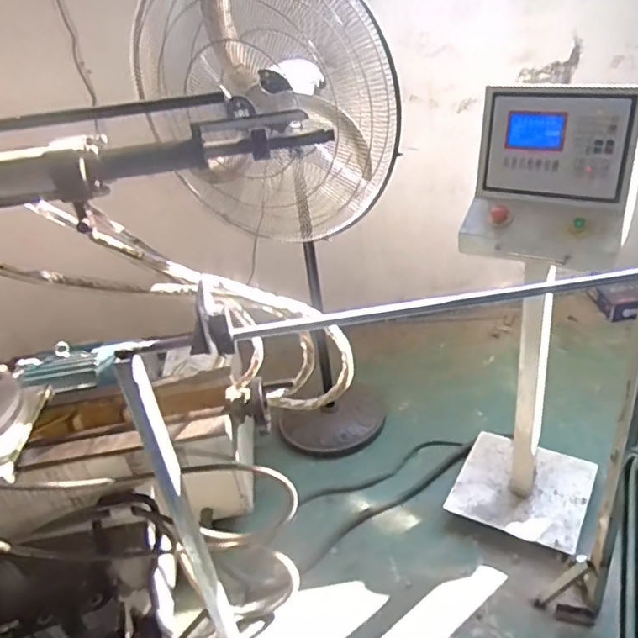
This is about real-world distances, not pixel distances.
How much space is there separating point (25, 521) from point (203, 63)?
49.39 inches

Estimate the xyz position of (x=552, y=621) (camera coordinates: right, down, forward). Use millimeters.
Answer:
(624, 807, 1504)

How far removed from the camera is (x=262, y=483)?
189.7cm

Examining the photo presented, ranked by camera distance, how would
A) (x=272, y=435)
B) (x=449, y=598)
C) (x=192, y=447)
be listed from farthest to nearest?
(x=272, y=435) > (x=449, y=598) > (x=192, y=447)

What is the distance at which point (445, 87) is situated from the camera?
2.292 meters

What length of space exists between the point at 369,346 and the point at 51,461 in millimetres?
1384

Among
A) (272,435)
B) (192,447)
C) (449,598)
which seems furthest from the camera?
(272,435)

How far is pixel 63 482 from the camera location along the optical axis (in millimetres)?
1411

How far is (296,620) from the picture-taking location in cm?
161.2

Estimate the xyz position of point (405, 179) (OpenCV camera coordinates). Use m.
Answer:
(0.372, -0.594, 2.429)

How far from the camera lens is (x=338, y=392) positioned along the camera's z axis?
5.934 feet

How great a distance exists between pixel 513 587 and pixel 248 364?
996 millimetres

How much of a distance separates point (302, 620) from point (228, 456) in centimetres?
53.1

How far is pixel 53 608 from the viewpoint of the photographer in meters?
1.624

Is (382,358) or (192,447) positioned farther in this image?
(382,358)

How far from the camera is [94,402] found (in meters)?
1.684

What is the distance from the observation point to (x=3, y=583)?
160.5 centimetres

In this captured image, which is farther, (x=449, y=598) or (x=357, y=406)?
(x=357, y=406)

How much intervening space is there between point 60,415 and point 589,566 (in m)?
1.481

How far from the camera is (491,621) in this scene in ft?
5.044

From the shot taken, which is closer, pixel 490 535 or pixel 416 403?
pixel 490 535

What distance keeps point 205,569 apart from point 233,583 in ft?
1.394

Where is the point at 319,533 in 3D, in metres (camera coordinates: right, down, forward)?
(0.006, 0.676, 1.829)
